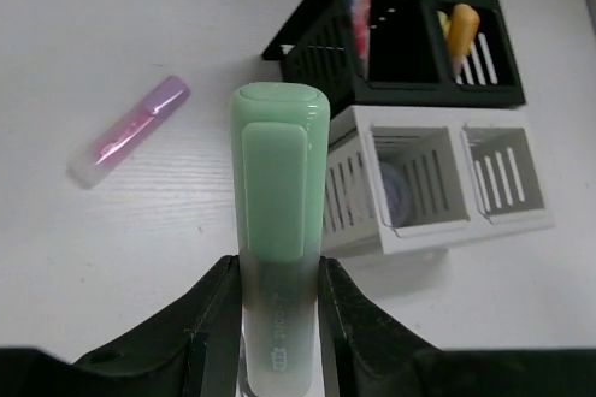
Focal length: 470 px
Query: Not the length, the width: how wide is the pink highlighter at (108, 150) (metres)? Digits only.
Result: 0.023
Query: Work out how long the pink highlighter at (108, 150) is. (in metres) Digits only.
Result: 0.119
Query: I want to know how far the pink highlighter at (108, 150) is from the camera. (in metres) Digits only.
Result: 0.368
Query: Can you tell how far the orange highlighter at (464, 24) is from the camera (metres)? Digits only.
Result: 0.395
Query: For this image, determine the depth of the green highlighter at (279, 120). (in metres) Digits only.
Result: 0.104
